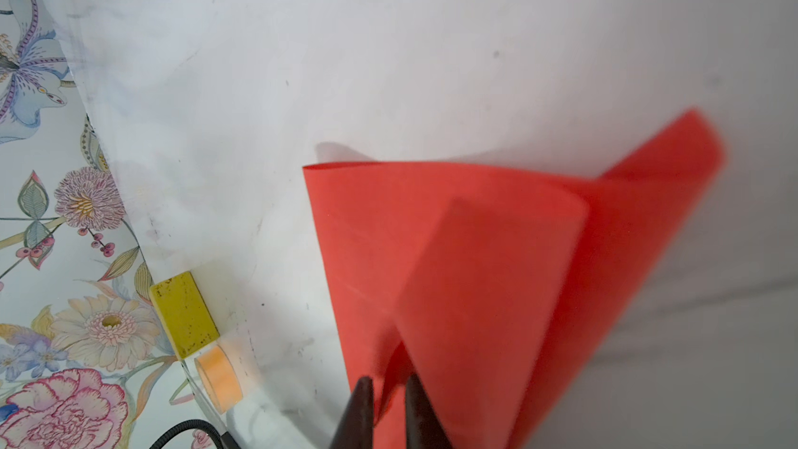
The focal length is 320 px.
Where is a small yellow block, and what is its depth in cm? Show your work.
Location: (175, 297)
Edge pixels: (167, 280), (199, 348)
Span in pixels = sqrt((199 - 167)**2 + (348 - 280)**2) = 75 px
Physical span ~ 5.8 cm
Depth = focal length * physical span / span in pixels = 320 * 5.8 / 75 = 24.7 cm
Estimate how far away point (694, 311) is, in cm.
4.4
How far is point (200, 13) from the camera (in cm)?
11.5
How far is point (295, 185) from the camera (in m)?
0.106
